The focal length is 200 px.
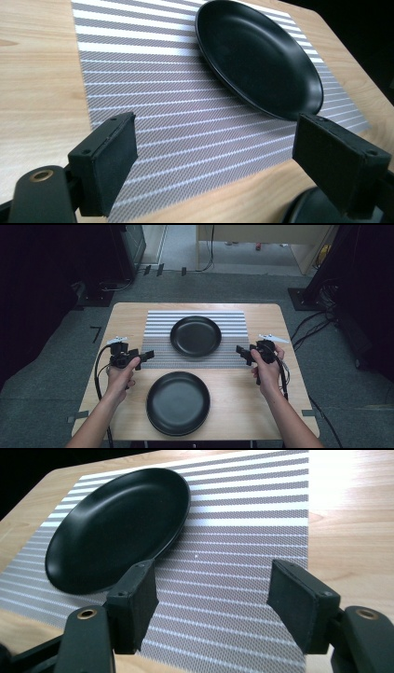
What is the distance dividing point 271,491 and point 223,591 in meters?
0.137

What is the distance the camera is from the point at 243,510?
237 mm

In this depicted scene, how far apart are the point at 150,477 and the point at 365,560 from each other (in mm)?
285

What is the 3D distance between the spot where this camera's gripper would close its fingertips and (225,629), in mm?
79

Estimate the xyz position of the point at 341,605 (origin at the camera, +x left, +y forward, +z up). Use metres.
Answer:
(-0.110, 0.152, -0.034)

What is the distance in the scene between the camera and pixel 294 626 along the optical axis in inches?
3.25

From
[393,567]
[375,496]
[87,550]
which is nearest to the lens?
[393,567]

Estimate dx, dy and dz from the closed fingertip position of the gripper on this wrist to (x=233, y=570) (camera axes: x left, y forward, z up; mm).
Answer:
(-27, 86, -2)

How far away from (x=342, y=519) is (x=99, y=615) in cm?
21.7

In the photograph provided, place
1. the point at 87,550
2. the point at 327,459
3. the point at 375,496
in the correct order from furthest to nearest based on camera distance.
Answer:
the point at 87,550 → the point at 327,459 → the point at 375,496

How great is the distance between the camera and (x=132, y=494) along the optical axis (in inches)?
12.62

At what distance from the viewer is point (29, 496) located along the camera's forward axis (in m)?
0.513

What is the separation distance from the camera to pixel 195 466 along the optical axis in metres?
0.322

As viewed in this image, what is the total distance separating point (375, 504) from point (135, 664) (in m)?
0.265

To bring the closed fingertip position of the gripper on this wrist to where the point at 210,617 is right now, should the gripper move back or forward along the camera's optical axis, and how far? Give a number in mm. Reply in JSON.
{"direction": "forward", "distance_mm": 68}

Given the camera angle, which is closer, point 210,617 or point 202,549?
point 210,617

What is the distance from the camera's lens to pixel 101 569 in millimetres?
256

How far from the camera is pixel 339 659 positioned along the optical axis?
6.5 cm

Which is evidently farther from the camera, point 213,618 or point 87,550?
point 87,550

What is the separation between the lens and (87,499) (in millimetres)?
325

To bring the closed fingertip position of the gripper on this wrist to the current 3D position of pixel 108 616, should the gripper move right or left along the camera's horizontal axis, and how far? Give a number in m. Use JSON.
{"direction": "left", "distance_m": 0.039}

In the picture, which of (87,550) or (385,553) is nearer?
(385,553)

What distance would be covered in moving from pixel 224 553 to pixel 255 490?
0.319ft

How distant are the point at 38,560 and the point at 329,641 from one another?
402 mm

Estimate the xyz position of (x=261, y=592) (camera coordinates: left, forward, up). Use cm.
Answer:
(-5.7, 17.7, -2.8)

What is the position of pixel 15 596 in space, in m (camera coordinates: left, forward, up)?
(0.269, 0.297, -0.052)

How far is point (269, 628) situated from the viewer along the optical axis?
16.0cm
